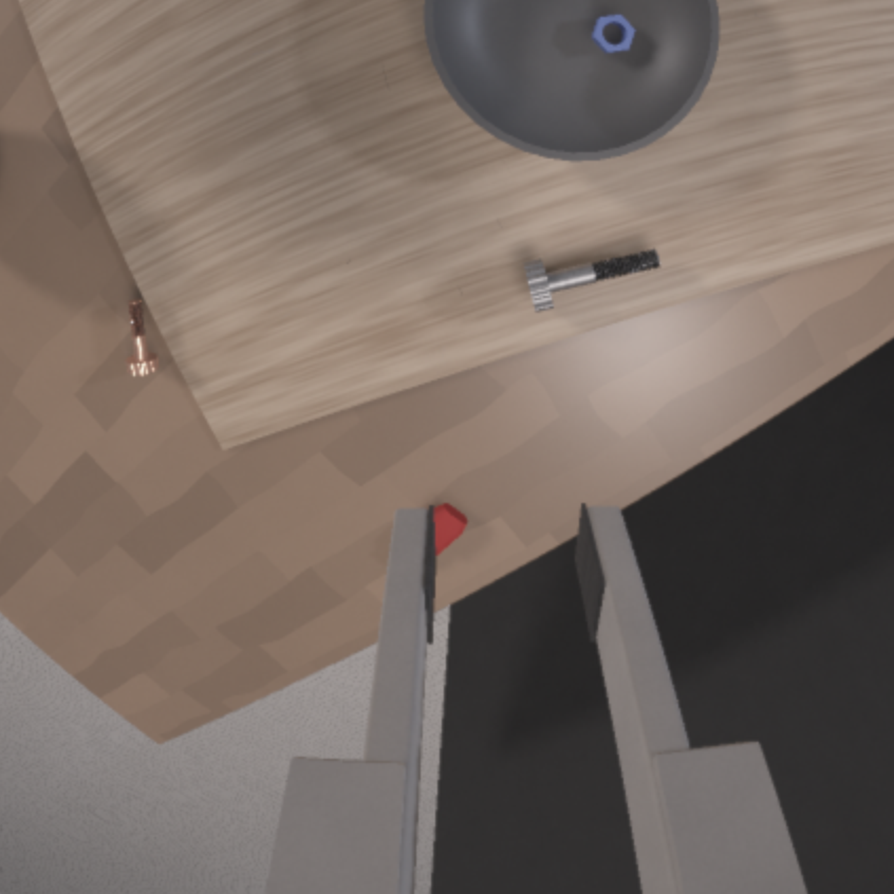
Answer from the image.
What two moves in the plane normal to the approach direction would put the TCP in line with the nut? In cm, please. Round it.
Answer:
Right by 4 centimeters, up by 13 centimeters
What two moves in the plane normal to the approach direction would put the TCP in line with the bowl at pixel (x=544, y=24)? In cm, please. Round it.
Answer:
Right by 2 centimeters, up by 13 centimeters
What two moves in the plane normal to the approach direction would put the TCP in line with point (x=504, y=79)? In cm, please. Round it.
Answer:
Right by 0 centimeters, up by 11 centimeters
What two moves in the plane normal to the approach direction would put the TCP in line with the bolt at pixel (x=140, y=343)? In cm, please. Round it.
Answer:
Left by 15 centimeters, up by 1 centimeter
What two moves in the plane normal to the approach direction would put the TCP in line with the bolt at pixel (x=584, y=275)? In cm, please. Round it.
Answer:
Right by 3 centimeters, up by 4 centimeters
Is the plug found on the right side of the jaws from the camera's view?
Answer:
Nope
